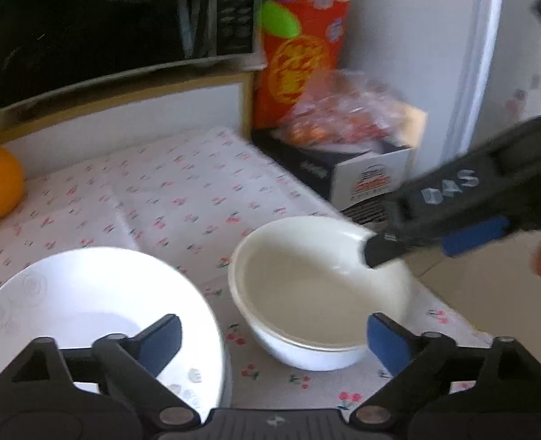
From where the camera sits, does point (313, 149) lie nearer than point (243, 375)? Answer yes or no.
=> no
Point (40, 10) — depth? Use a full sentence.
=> By my estimate, point (40, 10) is 27.6 cm from the camera.
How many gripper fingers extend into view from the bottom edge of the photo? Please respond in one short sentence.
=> Two gripper fingers are visible.
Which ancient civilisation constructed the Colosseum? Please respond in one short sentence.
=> The Colosseum was constructed by the ancient Romans.
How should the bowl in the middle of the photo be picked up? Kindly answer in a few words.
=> Grasp the rim gently and lift steadily.
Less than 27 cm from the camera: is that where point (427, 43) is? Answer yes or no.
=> no
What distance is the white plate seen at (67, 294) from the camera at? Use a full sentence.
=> From the lens, the white plate seen at (67, 294) is about 20.2 cm away.
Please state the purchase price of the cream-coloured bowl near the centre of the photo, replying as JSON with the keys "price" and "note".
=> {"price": null, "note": "The price cannot be determined from the photo."}
